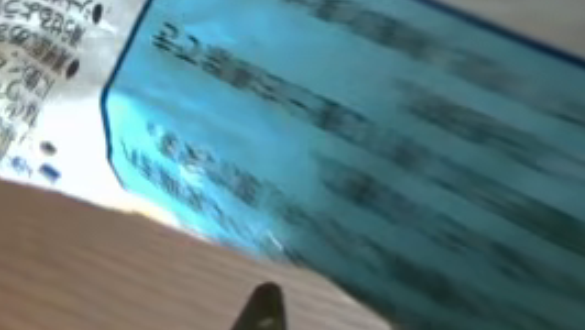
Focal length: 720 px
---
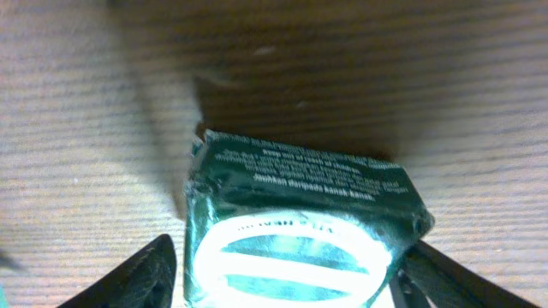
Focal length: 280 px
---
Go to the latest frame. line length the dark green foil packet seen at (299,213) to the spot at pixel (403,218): 0.025 m
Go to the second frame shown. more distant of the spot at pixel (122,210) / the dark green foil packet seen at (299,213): the spot at pixel (122,210)
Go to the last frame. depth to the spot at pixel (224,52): 0.072 m
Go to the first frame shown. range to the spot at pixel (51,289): 0.194 m
